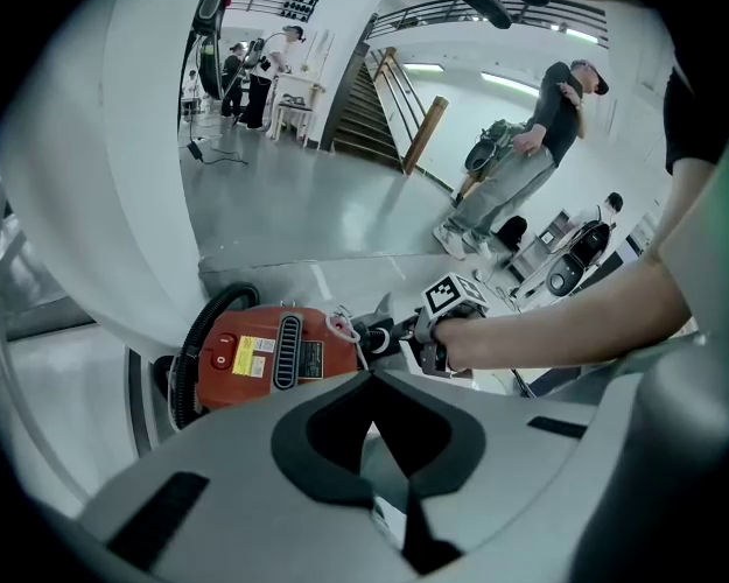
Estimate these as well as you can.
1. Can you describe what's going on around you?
I'm in a large indoor space with pale walls, a smooth grey floor and a staircase at the back. Several people are standing around, some of them wearing caps and carrying equipment. Close to my gripper there is a red machine with a black ribbed hose, and someone's arm reaches in from the right.
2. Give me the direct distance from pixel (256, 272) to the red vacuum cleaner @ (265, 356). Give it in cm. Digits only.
33.3
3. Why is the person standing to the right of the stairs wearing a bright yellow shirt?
Their shirt is dark, not yellow.
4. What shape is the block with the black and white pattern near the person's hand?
It is shaped like a cube.
